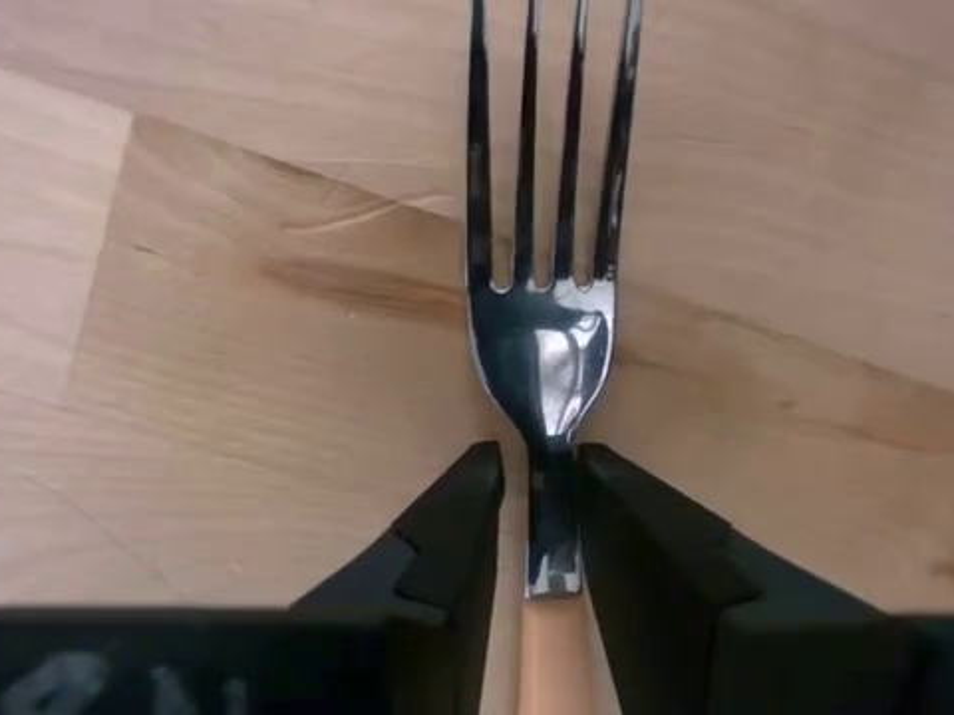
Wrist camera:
**Question:** Up or down relative to the camera picture to get the arm pointing at the fork?
**Answer:** I'd say up.

**Question:** Please give the horizontal and the vertical move that line up the jaws with the orange handle.
**Answer:** Correction is 0.2cm right and 3.5cm down.

**Question:** Find the depth of the orange handle.
**Answer:** Around 11.3cm.

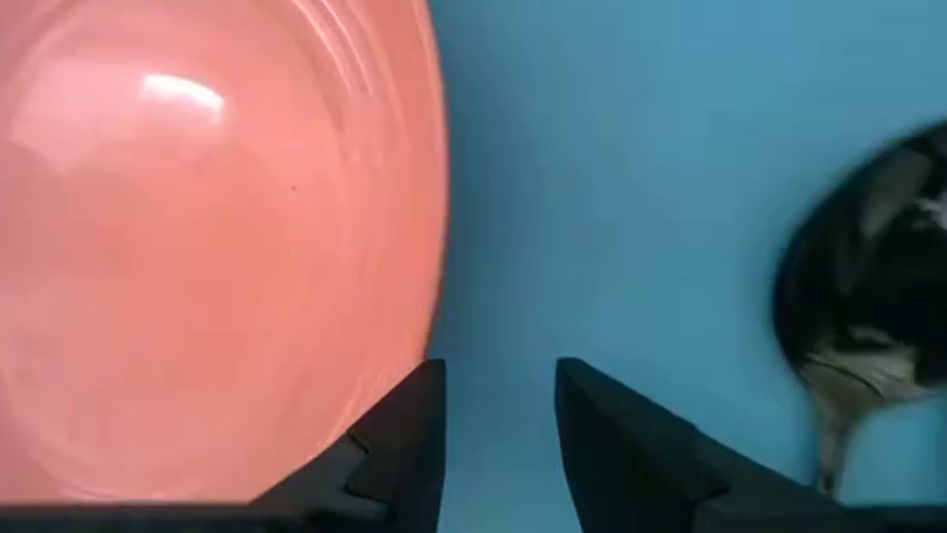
**Question:** Up or down relative to the camera picture to get the arm pointing at the dark spoon?
**Answer:** I'd say up.

**Question:** Find the depth of the dark spoon.
**Answer:** Around 10.5cm.

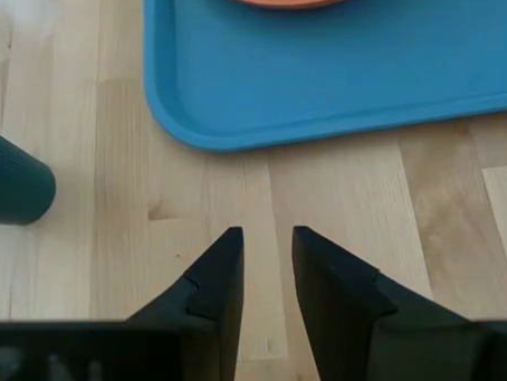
**Question:** Up or down relative to the camera picture to get the arm pointing at the tray at pixel [348, 81]?
**Answer:** I'd say up.

**Question:** Find the depth of the tray at pixel [348, 81].
**Answer:** Around 26.8cm.

